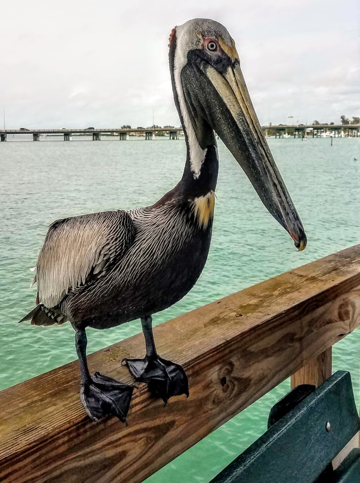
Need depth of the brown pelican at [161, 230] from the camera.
1.28 m
